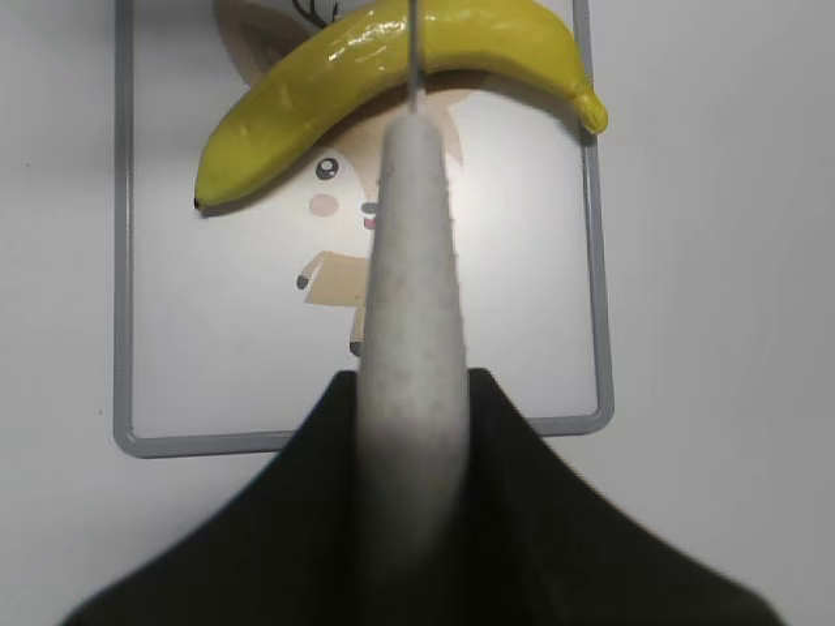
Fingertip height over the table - 17.5cm
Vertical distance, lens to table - 29.8cm
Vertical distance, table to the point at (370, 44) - 3.9cm
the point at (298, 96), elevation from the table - 3.6cm
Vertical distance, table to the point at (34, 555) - 0.0cm
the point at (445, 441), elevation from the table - 20.7cm
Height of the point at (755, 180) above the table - 0.0cm
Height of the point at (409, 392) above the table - 20.6cm
